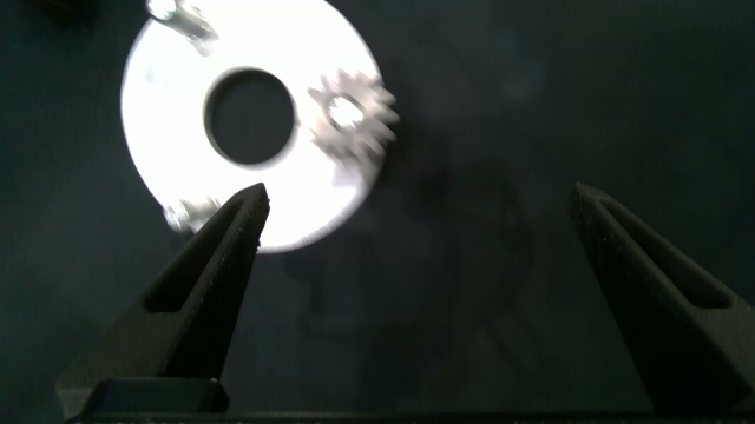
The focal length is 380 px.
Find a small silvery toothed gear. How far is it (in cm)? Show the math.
Location: (352, 131)
Endpoints: (352, 76), (355, 157)
Size in pixels = sqrt((355 - 352)^2 + (157 - 76)^2) = 81 px
Real size ≈ 3.7 cm
Distance from the camera = focal length * real size / size in pixels = 380 * 3.7 / 81 = 17.4 cm
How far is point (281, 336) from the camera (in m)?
0.218
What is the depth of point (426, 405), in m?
0.220
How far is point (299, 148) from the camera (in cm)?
19.7
